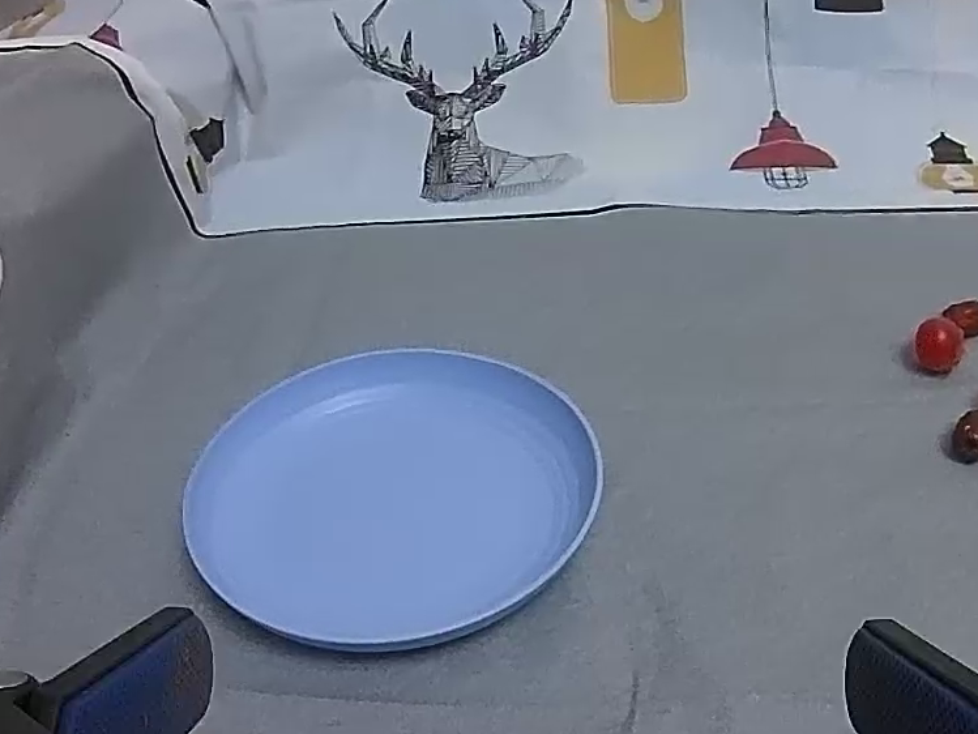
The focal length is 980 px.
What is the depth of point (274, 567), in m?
0.444
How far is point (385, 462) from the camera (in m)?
0.495
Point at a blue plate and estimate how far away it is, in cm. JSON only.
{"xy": [397, 498], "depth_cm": 47.7}
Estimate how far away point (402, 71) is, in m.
0.770
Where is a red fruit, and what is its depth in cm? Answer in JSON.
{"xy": [934, 345], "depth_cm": 52.0}
